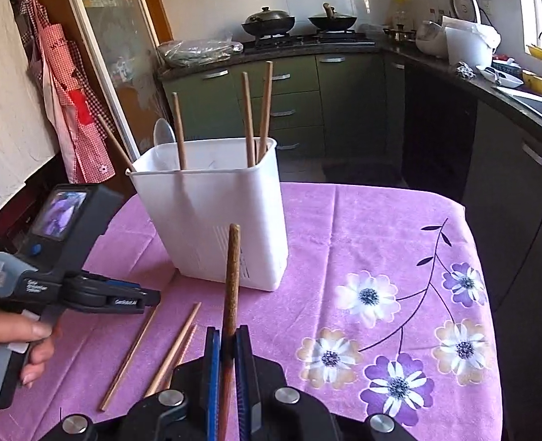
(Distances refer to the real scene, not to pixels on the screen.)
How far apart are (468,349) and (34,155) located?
1428mm

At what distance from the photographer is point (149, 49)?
1.52m

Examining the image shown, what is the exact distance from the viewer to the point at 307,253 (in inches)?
15.05

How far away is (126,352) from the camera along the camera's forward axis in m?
0.29

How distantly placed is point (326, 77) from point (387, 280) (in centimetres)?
156.0

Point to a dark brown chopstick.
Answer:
(232, 274)

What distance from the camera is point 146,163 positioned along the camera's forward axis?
0.31 metres

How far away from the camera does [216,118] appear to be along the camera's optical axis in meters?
1.75

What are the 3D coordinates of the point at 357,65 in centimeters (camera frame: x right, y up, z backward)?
(51.9, 88.9, -154.5)

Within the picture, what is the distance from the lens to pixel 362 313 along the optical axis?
30.2 centimetres

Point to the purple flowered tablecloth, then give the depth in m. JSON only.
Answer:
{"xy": [348, 244], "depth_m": 0.386}

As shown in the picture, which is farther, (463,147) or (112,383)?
(463,147)

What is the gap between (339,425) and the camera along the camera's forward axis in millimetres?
69

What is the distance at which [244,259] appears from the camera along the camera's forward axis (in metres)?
0.31

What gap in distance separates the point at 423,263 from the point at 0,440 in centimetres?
57.6

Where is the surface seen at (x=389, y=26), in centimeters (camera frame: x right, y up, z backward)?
(86.7, 135.5, -169.8)

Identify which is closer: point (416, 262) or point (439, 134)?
point (416, 262)

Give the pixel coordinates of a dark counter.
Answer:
(507,105)

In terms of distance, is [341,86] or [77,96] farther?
[341,86]

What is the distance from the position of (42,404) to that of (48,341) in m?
0.14

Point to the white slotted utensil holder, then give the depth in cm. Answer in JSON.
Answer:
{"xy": [215, 214], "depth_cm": 28.2}
